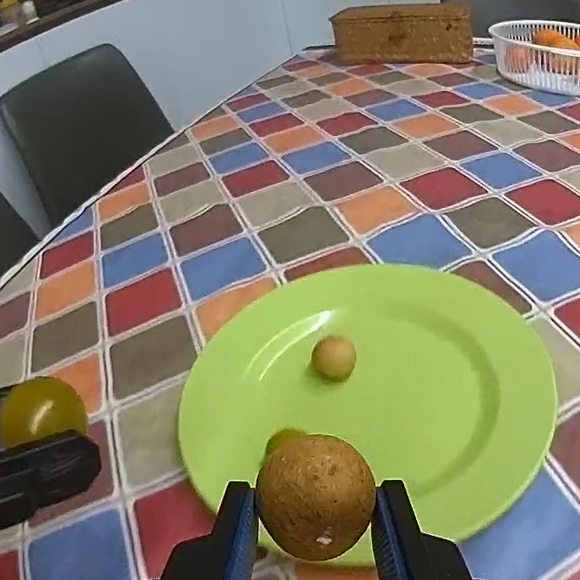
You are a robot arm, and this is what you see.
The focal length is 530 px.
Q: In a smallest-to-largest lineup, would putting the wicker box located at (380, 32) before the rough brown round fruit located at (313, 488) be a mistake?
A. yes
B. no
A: A. yes
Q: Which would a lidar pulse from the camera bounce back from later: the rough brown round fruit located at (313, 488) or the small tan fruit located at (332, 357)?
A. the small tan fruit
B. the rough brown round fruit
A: A. the small tan fruit
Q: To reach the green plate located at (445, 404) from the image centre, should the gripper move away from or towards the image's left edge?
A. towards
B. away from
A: B. away from
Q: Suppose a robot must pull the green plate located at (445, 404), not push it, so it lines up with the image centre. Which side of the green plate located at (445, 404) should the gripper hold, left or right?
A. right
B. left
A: B. left
